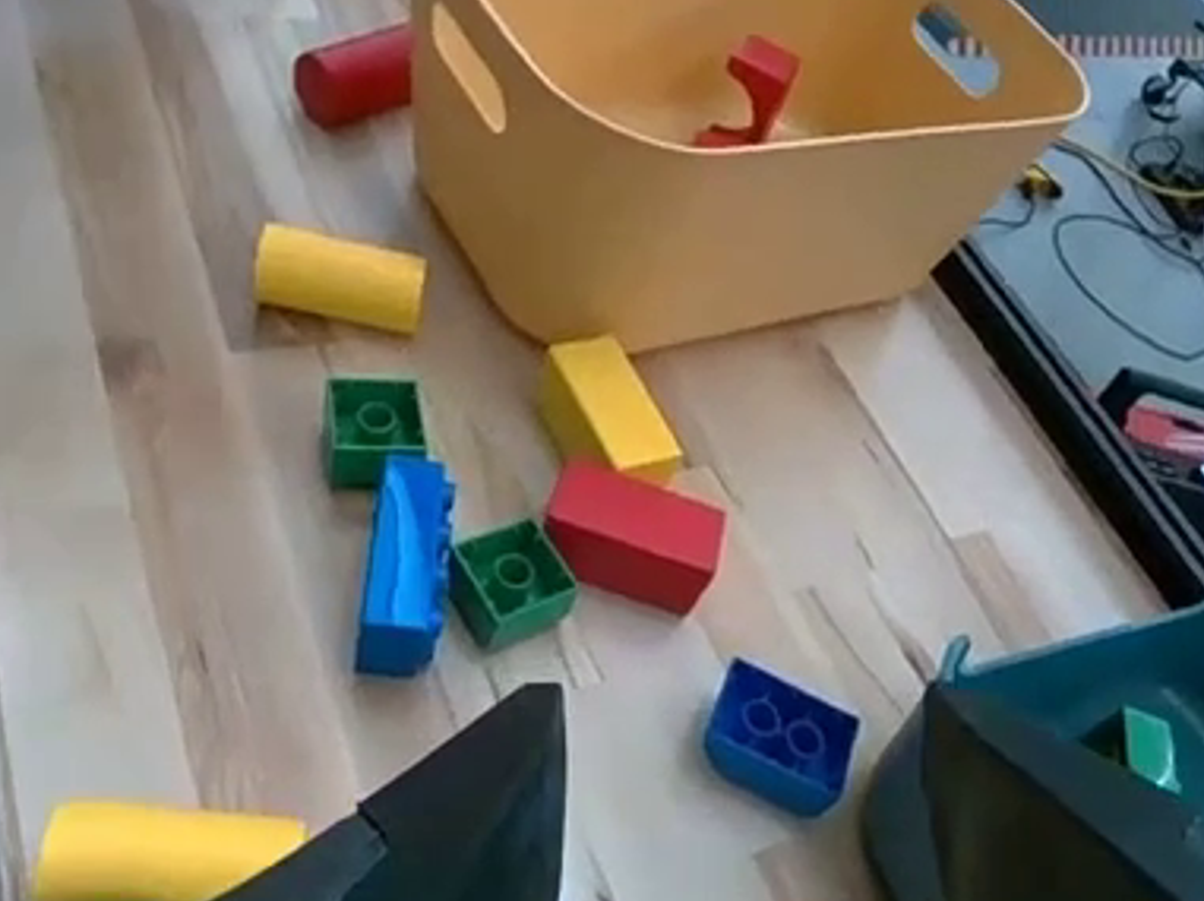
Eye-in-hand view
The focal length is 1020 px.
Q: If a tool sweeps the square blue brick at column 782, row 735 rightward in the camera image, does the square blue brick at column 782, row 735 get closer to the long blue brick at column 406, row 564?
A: No
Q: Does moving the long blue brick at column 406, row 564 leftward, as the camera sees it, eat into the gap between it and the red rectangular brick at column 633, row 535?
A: No
